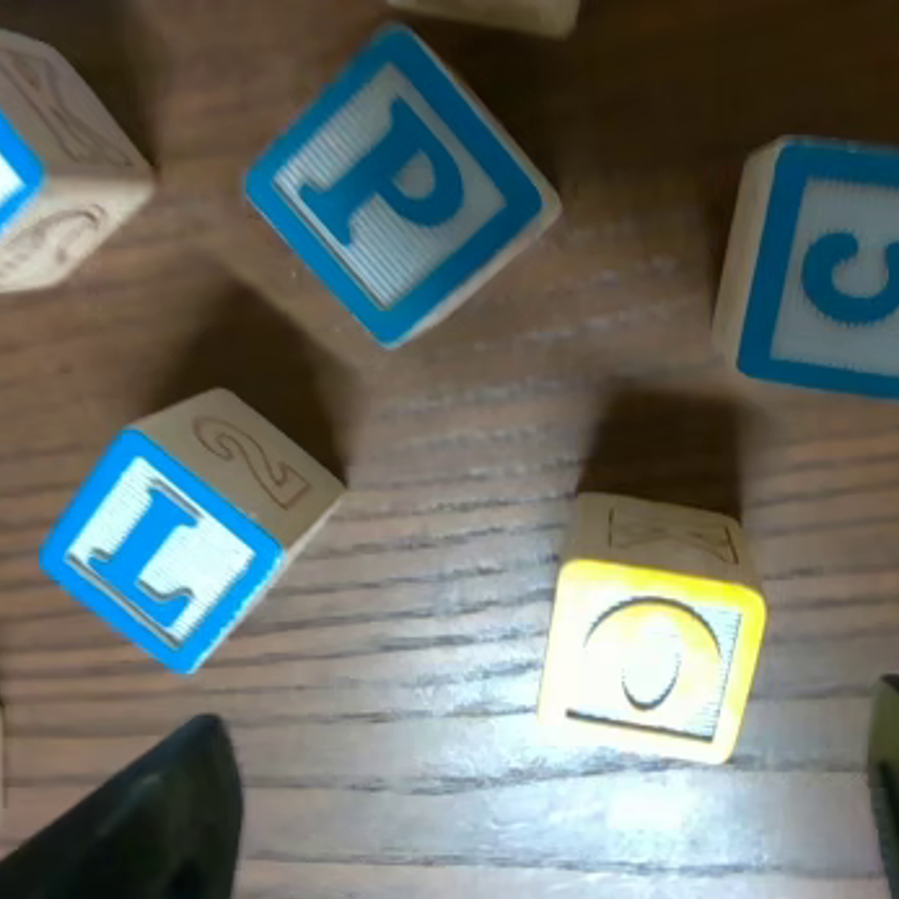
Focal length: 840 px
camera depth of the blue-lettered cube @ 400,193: 109 millimetres
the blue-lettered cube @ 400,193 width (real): 30 millimetres
